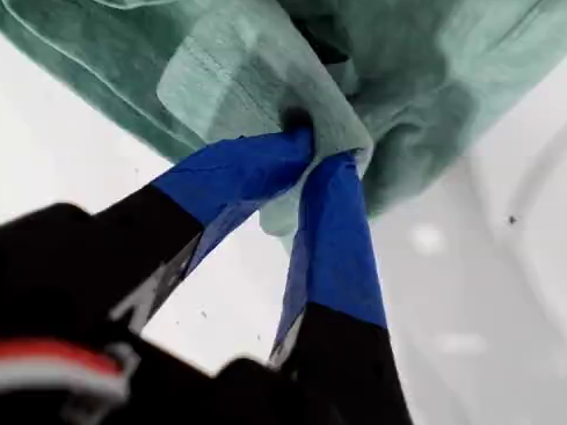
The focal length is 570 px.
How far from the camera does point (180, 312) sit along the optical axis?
360 mm

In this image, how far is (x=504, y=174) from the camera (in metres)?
0.233

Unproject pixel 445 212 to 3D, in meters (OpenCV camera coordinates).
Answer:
(0.072, 0.000, 0.250)

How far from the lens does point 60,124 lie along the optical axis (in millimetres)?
371

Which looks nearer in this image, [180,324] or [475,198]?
[475,198]

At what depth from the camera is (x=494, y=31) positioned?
18.2cm

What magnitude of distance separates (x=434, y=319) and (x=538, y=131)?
9.8cm

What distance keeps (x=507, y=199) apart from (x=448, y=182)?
2.5cm

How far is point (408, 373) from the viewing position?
11.04 inches

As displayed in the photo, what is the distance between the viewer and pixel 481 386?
26.6 cm

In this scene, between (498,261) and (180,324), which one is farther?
(180,324)

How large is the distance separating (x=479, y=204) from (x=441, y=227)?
0.066ft

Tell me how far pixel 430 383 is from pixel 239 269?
0.119 m

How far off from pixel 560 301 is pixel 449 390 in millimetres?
71

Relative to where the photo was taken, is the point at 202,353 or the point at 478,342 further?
the point at 202,353

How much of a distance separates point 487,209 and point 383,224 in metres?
0.047

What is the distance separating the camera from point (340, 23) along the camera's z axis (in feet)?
0.671

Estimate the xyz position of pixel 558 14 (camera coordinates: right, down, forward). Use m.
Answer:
(0.087, -0.063, 0.176)

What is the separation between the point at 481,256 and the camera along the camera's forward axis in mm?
247

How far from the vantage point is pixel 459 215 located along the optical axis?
24.7 centimetres

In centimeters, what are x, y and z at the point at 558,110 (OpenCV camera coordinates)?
(10.7, -4.0, 21.7)
